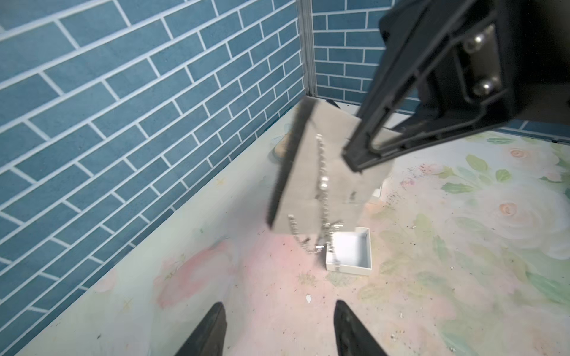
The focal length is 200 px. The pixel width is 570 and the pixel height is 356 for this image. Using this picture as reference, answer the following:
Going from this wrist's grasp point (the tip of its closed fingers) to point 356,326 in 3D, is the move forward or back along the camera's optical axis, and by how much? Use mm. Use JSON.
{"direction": "back", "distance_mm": 20}

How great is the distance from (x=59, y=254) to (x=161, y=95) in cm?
36.7

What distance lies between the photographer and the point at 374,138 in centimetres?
10.2

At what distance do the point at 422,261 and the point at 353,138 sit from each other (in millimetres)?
338

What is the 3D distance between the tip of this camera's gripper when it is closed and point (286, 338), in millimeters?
268

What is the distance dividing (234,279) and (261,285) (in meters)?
0.057

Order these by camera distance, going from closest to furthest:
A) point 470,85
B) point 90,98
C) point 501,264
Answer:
point 470,85
point 501,264
point 90,98

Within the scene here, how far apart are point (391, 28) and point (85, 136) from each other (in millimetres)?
499

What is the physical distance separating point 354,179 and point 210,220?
428mm

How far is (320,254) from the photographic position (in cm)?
37.7

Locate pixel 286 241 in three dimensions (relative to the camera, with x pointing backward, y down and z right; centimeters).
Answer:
(-40.6, 9.7, 1.6)

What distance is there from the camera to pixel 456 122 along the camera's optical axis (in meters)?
0.099

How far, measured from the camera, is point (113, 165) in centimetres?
42.0

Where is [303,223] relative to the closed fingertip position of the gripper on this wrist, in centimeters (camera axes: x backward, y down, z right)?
(-2.4, -3.2, 1.4)

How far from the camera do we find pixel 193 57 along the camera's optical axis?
46.1 cm

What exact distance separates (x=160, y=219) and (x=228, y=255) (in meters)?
0.257

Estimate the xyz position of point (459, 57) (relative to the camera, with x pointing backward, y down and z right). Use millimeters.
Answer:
(-86, -54, 78)

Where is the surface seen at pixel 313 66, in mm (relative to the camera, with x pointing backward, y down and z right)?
(-728, -423, 125)

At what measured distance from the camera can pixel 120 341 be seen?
35.6 cm

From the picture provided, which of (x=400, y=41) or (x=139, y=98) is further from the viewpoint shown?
(x=139, y=98)

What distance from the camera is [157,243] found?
0.474 m

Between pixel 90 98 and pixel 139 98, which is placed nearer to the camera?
pixel 90 98

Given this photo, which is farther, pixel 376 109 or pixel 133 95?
pixel 133 95

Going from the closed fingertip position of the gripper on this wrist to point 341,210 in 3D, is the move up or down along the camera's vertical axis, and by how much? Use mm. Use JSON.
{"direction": "up", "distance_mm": 38}

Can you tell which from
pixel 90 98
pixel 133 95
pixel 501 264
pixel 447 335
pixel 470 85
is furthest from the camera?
pixel 133 95

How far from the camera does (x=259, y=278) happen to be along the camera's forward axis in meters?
0.373

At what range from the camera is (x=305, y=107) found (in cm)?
9.2
